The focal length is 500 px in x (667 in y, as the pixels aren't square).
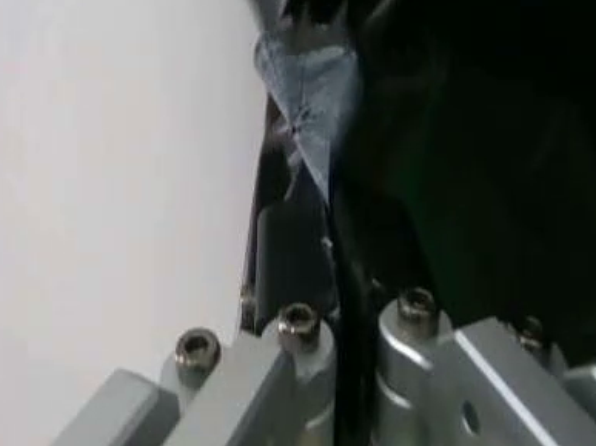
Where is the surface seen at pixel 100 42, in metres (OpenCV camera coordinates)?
(-0.102, -0.070, 0.248)

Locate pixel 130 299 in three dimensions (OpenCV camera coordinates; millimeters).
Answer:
(-111, 38, 327)

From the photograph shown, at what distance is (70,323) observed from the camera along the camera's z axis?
37.6cm

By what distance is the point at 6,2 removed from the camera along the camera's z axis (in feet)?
0.878

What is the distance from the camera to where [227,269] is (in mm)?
274

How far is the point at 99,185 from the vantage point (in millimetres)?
294

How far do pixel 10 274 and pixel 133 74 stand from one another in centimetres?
22.3

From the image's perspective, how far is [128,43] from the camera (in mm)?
241

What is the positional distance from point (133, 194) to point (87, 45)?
67 millimetres

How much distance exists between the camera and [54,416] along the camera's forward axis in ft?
1.492

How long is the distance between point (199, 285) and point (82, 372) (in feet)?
0.563

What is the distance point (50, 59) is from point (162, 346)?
0.502 ft

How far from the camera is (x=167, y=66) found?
0.772ft

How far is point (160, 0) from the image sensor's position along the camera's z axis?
22.2 centimetres

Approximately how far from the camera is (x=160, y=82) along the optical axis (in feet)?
0.793

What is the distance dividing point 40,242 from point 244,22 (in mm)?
227

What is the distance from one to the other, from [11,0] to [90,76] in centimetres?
5.9

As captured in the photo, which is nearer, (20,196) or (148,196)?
(148,196)

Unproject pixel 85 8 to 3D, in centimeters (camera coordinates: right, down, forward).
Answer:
(-10.8, -8.2, 24.3)
